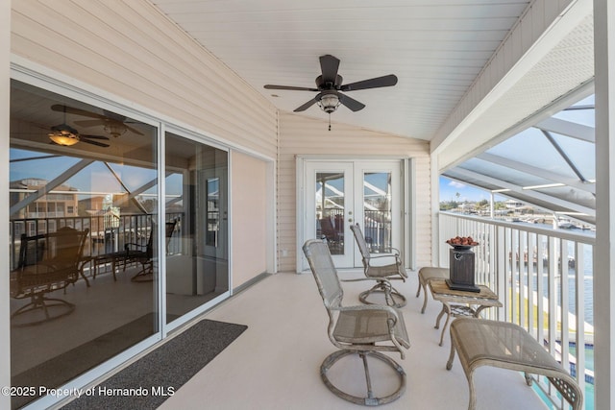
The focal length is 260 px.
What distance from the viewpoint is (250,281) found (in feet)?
13.9

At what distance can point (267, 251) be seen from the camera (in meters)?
4.88

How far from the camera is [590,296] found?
188 cm

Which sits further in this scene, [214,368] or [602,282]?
[214,368]

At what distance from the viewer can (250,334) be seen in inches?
103

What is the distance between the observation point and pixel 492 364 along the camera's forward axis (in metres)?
1.41

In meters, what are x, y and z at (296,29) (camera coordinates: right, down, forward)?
(-0.11, -1.68, 2.44)

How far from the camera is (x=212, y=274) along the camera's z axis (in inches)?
134

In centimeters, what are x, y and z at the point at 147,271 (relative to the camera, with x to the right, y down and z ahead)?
(-154, 64, 247)

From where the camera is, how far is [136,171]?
2.31 m

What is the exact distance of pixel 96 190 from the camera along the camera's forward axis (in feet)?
6.56

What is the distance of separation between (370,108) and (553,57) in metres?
2.22

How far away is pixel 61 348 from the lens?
6.02 ft

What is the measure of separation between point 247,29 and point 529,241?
10.6 feet

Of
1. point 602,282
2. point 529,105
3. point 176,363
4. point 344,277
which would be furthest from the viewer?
point 344,277

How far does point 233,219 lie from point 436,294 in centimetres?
277

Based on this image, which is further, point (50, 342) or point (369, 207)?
point (369, 207)

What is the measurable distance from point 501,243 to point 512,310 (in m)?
0.63

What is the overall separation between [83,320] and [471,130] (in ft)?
17.2

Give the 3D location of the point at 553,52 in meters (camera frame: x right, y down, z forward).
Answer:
(1.92, -1.19, 2.00)

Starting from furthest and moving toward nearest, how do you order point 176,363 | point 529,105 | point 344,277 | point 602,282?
point 344,277 > point 529,105 > point 176,363 > point 602,282

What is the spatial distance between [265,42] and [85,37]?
156cm

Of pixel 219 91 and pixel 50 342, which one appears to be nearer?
pixel 50 342
